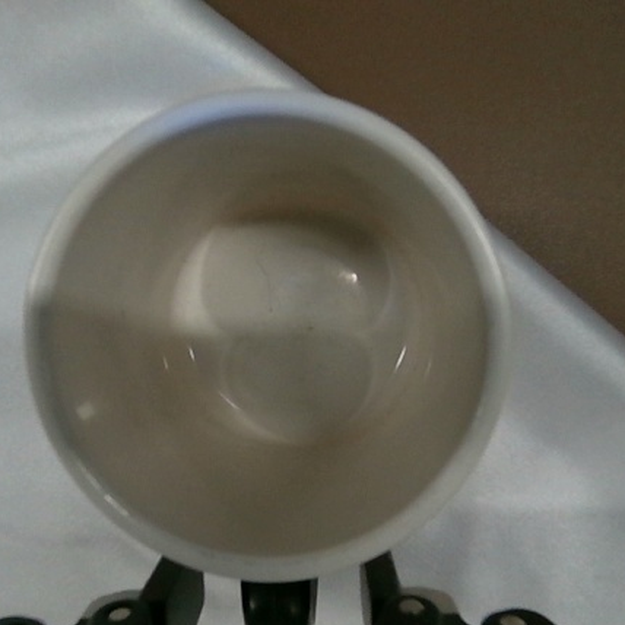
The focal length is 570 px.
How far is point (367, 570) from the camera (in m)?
0.139
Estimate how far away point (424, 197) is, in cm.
15.2
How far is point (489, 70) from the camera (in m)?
0.192
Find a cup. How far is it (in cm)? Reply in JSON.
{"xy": [266, 307], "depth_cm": 18.5}
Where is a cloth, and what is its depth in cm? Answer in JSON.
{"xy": [616, 511], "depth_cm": 19.1}
